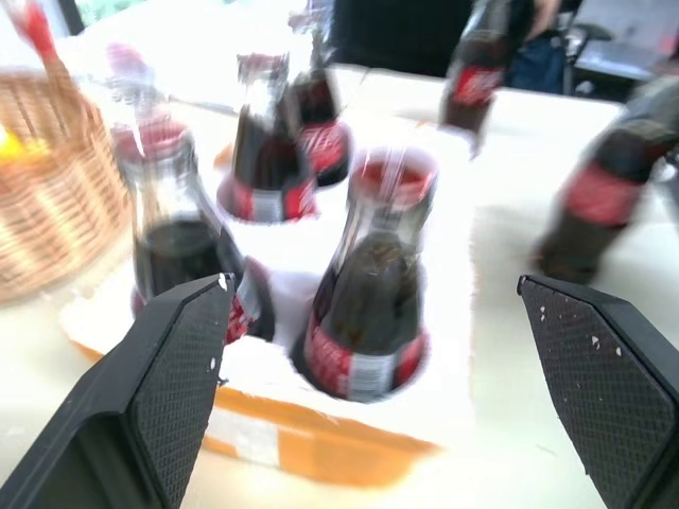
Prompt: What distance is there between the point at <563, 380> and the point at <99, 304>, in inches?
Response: about 7.7 in

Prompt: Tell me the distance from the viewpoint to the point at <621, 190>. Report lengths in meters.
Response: about 0.290 m

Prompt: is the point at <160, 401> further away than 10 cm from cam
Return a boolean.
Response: false

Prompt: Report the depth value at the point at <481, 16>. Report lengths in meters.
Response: about 0.409 m

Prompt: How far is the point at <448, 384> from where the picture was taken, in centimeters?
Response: about 18.1 cm

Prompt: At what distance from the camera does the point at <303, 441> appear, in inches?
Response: about 7.7 in

